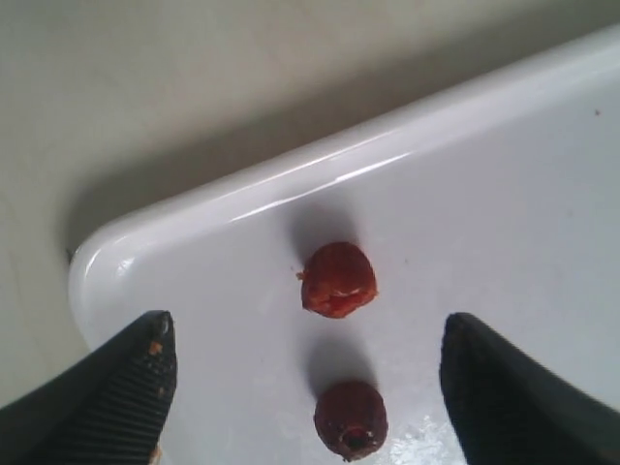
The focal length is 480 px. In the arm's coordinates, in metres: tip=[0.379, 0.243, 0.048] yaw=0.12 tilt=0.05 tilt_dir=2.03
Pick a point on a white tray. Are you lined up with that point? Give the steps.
White tray: pixel (504, 156)
Going straight down, the gripper lands at: (307, 255)
Offset right in the picture ≈ 0.069 m
Offset up in the picture ≈ 0.035 m
Picture right, in the arm's axes = (cos(yaw), sin(yaw)) = (cos(0.12), sin(0.12)) = (0.993, 0.120)
Picture up, in the arm's axes = (-sin(yaw), cos(yaw)) = (-0.120, 0.993)
Move = offset right * picture right + offset up * picture up = 0.069 * (0.993, 0.120) + 0.035 * (-0.120, 0.993) = (0.064, 0.043) m
Goal = tip + move = (0.379, 0.243) + (0.064, 0.043) = (0.443, 0.286) m
Length of the move = sqrt(0.064^2 + 0.043^2) = 0.077 m
Lined up (within 0.02 m)? 0.077 >= 0.02, so no
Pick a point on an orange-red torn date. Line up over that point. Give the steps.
Orange-red torn date: pixel (337, 278)
Going straight down, the gripper lands at: (307, 255)
Offset right in the picture ≈ 0.011 m
Offset up in the picture ≈ -0.003 m
Picture right, in the arm's axes = (cos(yaw), sin(yaw)) = (cos(0.12), sin(0.12)) = (0.993, 0.120)
Picture up, in the arm's axes = (-sin(yaw), cos(yaw)) = (-0.120, 0.993)
Move = offset right * picture right + offset up * picture up = 0.011 * (0.993, 0.120) + (-0.003) * (-0.120, 0.993) = (0.011, -0.002) m
Goal = tip + move = (0.379, 0.243) + (0.011, -0.002) = (0.390, 0.241) m
Length of the move = sqrt(0.011^2 + (-0.002)^2) = 0.011 m
Lined up before moving (within 0.02 m)? 0.011 < 0.02, so yes
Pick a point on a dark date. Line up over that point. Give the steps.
Dark date: pixel (351, 419)
Going straight down, the gripper lands at: (307, 255)
Offset right in the picture ≈ 0.018 m
Offset up in the picture ≈ -0.061 m
Picture right, in the arm's axes = (cos(yaw), sin(yaw)) = (cos(0.12), sin(0.12)) = (0.993, 0.120)
Picture up, in the arm's axes = (-sin(yaw), cos(yaw)) = (-0.120, 0.993)
Move = offset right * picture right + offset up * picture up = 0.018 * (0.993, 0.120) + (-0.061) * (-0.120, 0.993) = (0.025, -0.058) m
Goal = tip + move = (0.379, 0.243) + (0.025, -0.058) = (0.404, 0.185) m
Length of the move = sqrt(0.025^2 + (-0.058)^2) = 0.063 m
Lined up before moving (within 0.02 m)? 0.063 >= 0.02, so no
